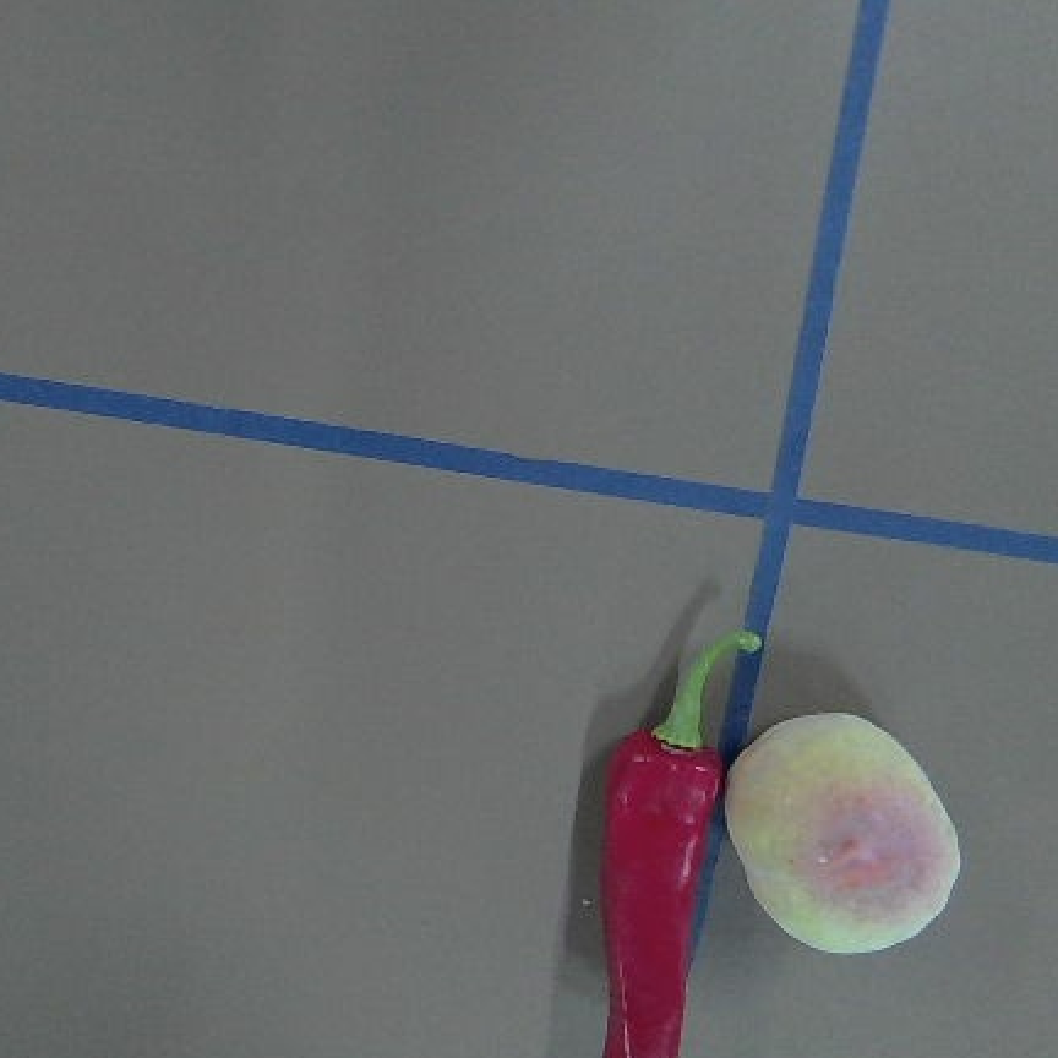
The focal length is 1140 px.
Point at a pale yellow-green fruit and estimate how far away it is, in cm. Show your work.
Position in the image: (841, 829)
Edge pixels: (750, 883), (930, 782)
Apparent size = sqrt((930 - 750)^2 + (883 - 782)^2) = 206 px
True size ≈ 7.0 cm
Distance = focal length * true size / apparent size = 1140 * 7.0 / 206 = 38.7 cm
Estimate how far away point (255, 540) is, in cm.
42.8
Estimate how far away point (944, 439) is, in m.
0.417
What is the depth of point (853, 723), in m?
0.406
